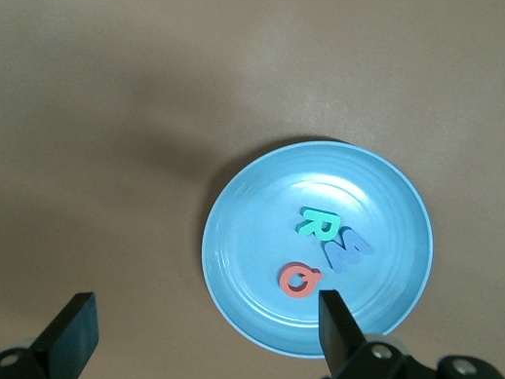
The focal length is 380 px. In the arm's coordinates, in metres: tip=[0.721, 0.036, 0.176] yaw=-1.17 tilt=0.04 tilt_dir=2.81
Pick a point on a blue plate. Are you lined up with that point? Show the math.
Blue plate: at (255, 206)
Going straight down, the gripper lands at: (224, 202)
Gap right in the picture ≈ 0.027 m
Gap up in the picture ≈ -0.007 m
Picture right, in the arm's axes = (cos(yaw), sin(yaw)) = (cos(-1.17), sin(-1.17)) = (0.390, -0.921)
Picture up, in the arm's axes = (-sin(yaw), cos(yaw)) = (0.921, 0.390)
Move = gap right × picture right + gap up × picture up = 0.027 × (0.390, -0.921) + (-0.007) × (0.921, 0.390) = (0.004, -0.028) m
Target = tip + move = (0.721, 0.036) + (0.004, -0.028) = (0.725, 0.008) m
Distance to move = √(0.004² + (-0.028)²) = 0.028 m
Lined up (within 0.02 m)? 0.028 ≥ 0.02, so no
